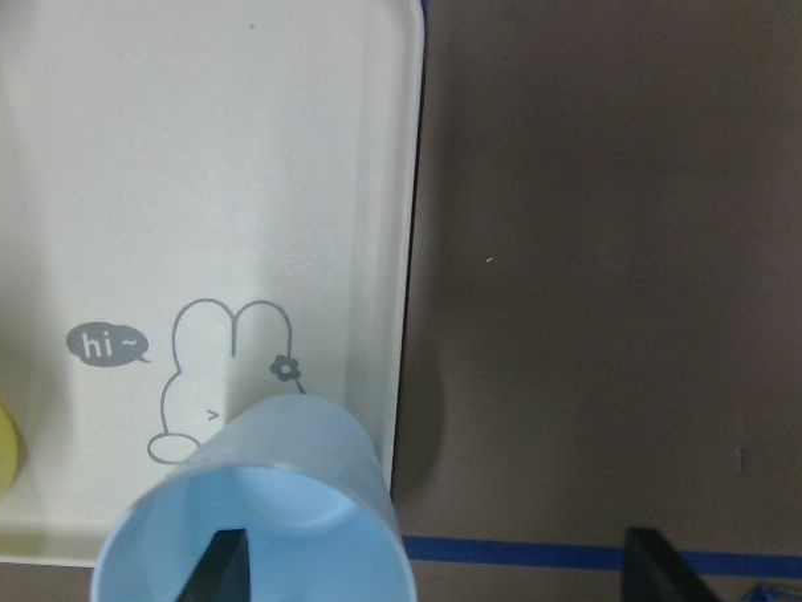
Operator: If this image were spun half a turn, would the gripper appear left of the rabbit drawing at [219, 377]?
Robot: Yes.
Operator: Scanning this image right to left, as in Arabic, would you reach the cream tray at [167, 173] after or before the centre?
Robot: After.
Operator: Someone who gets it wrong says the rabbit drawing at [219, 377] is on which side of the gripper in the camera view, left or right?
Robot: Right.
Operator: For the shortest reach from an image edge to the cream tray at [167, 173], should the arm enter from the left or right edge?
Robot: Left.
